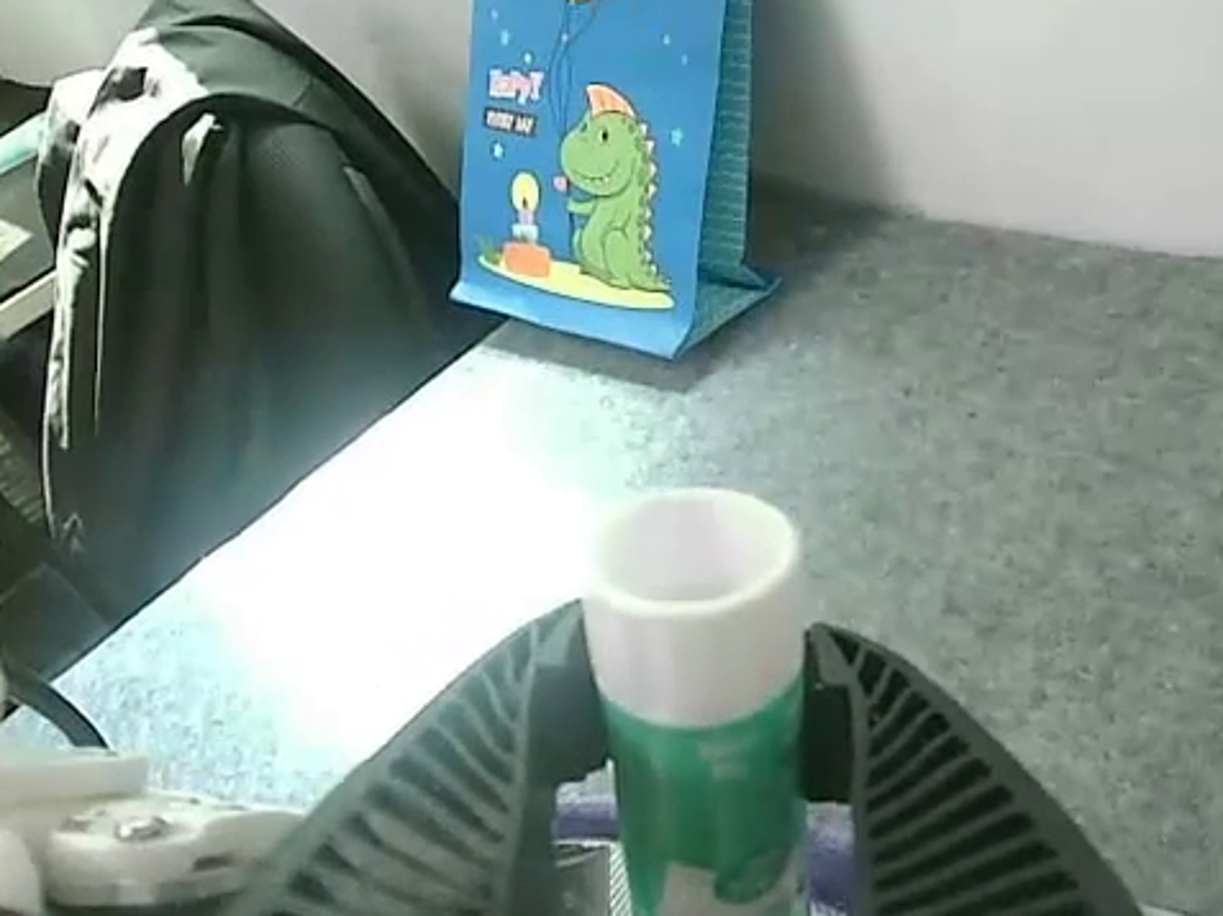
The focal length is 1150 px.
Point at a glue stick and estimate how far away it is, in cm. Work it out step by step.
Location: (703, 914)
Endpoints: (616, 783), (798, 778)
Span in pixels = √((798 − 616)² + (783 − 778)²) = 182 px
True span ≈ 2.0 cm
Depth = focal length × true span ÷ span in pixels = 1150 × 2.0 ÷ 182 = 12.6 cm
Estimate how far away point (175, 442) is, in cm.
87.6
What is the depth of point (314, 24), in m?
0.996
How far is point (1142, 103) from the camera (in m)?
0.487
